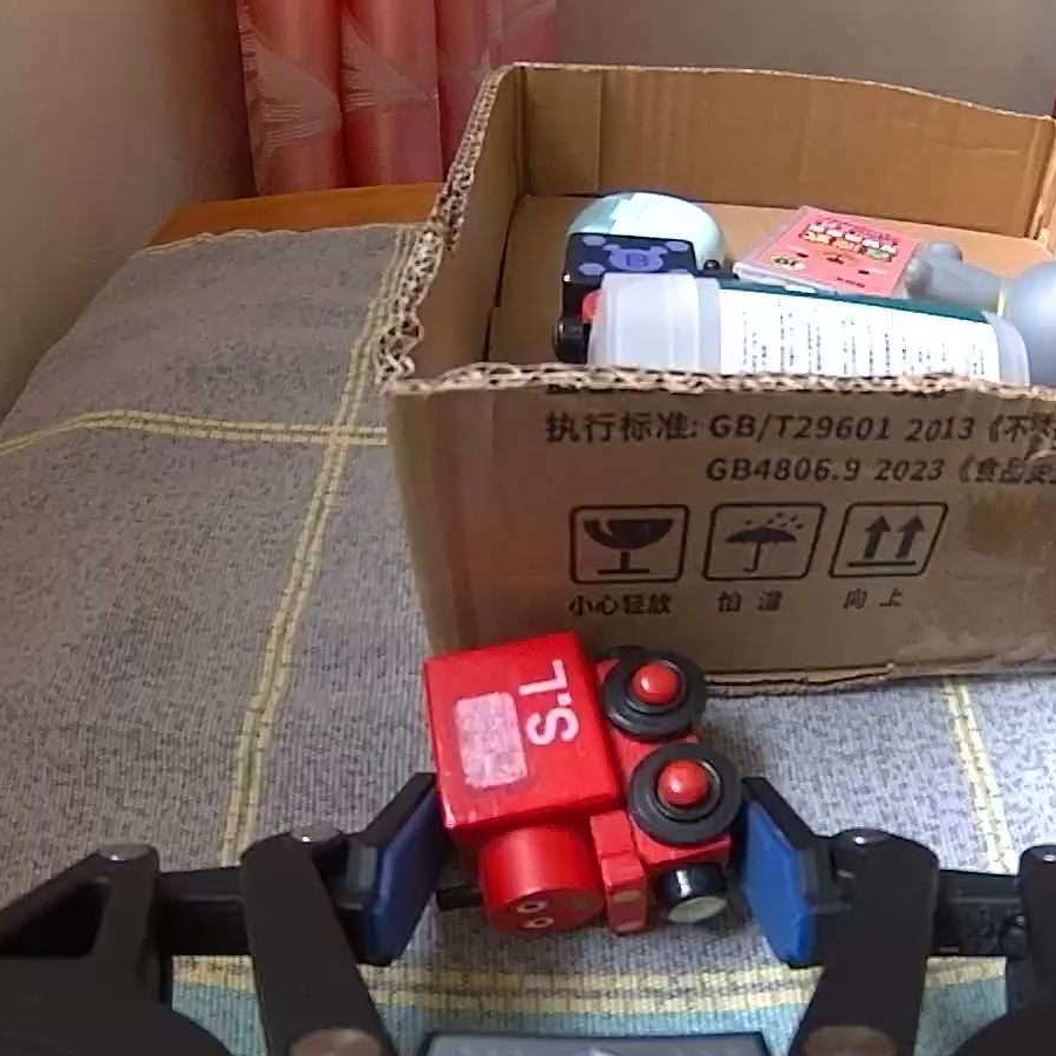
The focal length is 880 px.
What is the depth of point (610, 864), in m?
0.13
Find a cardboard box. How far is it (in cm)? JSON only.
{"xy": [897, 516], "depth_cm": 15.1}
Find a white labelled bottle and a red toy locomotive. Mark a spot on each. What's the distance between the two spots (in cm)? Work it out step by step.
White labelled bottle: pixel (808, 341), depth ≈ 14.7 cm
Red toy locomotive: pixel (573, 779), depth ≈ 13.6 cm
Gap across the image ≈ 8.4 cm
Depth gap = 14.7 - 13.6 = 1.1 cm
Total distance = √(gap across the image² + depth gap²) = √(8.4² + 1.1²) = 8.5 cm
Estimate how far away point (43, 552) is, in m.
0.20
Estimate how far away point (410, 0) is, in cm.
41.0
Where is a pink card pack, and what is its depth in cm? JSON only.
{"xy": [830, 246], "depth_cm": 28.6}
